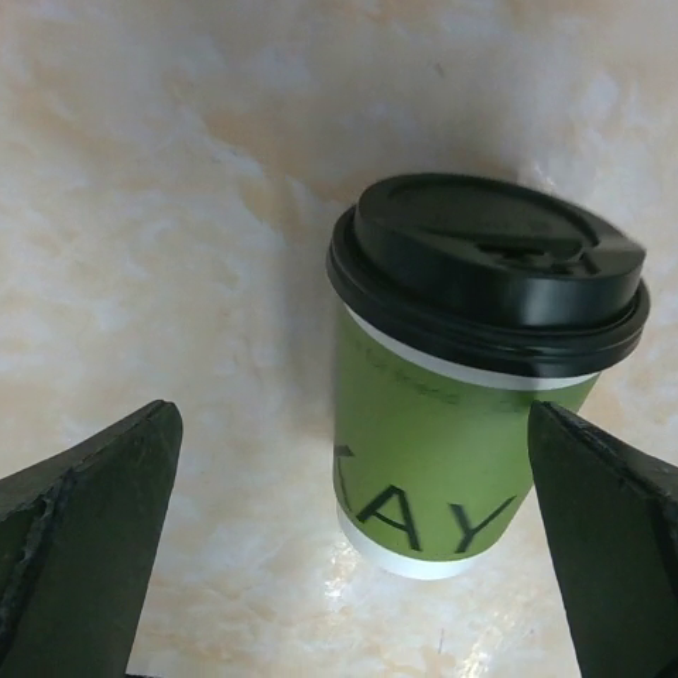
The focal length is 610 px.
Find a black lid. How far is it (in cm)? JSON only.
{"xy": [485, 271], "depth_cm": 13.8}
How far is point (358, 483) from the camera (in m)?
0.19
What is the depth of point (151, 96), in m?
0.19
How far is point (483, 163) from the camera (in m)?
0.21
